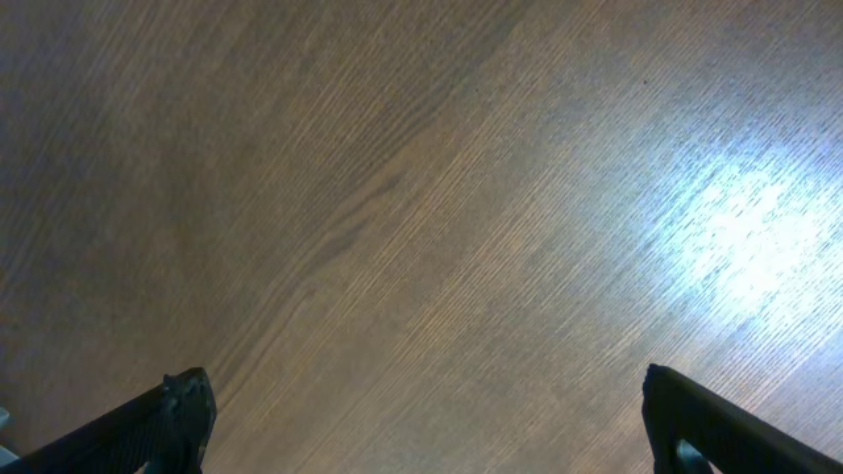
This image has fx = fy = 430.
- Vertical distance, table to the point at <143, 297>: 0.0 inches.
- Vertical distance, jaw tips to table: 7.4 inches.
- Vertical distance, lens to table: 10.8 inches.
